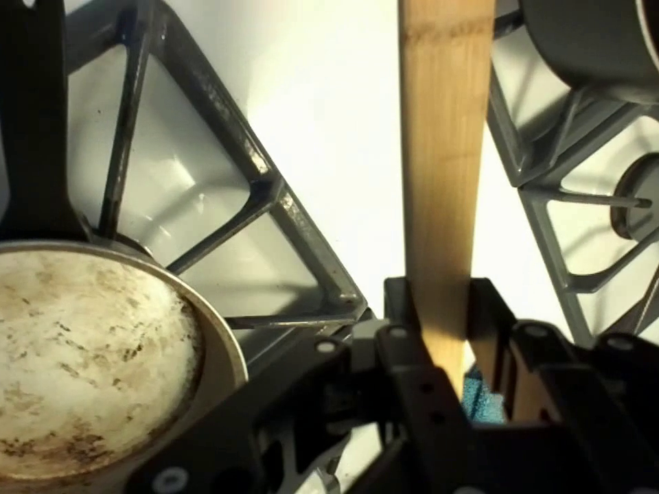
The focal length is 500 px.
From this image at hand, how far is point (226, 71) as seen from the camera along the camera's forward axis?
27.8 centimetres

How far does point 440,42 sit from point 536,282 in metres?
0.355

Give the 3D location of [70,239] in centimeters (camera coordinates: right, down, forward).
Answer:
(-10.7, -0.3, 21.4)

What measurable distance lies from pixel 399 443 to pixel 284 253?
0.815ft

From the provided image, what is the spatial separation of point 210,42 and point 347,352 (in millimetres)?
212

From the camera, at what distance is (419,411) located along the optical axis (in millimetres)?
90

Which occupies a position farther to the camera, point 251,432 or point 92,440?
point 92,440

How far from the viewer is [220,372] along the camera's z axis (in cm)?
27.7

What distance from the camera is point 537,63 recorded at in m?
0.349

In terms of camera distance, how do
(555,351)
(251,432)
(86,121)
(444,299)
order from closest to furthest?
(251,432) → (555,351) → (444,299) → (86,121)

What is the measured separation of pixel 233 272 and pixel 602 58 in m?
0.246

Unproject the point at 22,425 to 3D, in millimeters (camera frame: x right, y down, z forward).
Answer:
(-154, 90, 260)

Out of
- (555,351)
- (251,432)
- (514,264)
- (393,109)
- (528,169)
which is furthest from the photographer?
(514,264)

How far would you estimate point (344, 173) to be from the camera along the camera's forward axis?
1.065 ft

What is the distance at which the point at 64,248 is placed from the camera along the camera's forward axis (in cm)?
20.2

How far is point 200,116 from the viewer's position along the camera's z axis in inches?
11.26

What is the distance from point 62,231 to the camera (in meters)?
0.211

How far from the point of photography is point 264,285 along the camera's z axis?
339mm

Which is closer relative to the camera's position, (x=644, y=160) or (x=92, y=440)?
(x=92, y=440)

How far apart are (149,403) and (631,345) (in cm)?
24.7

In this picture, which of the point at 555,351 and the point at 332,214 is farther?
the point at 332,214

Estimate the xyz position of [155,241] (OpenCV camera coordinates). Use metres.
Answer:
(-0.104, -0.003, 0.307)

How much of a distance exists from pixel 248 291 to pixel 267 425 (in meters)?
0.246
